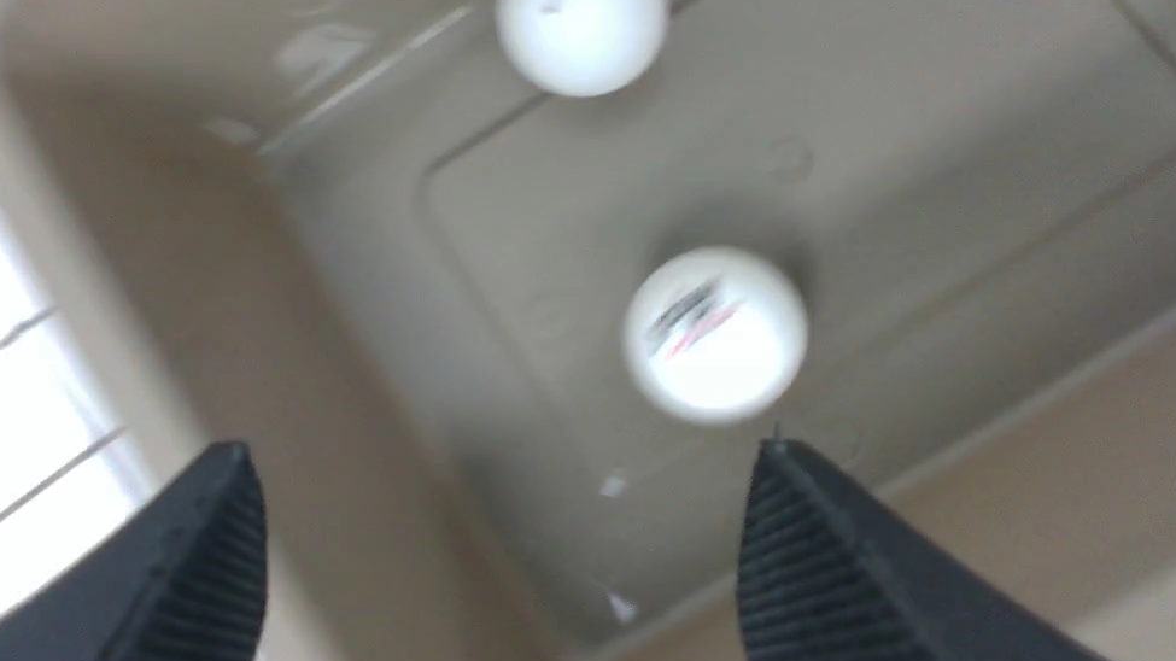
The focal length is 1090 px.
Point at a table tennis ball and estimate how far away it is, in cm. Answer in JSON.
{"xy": [583, 12], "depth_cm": 24.5}
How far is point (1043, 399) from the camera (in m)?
0.25
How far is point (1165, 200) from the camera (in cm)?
24.8
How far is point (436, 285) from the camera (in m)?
0.27
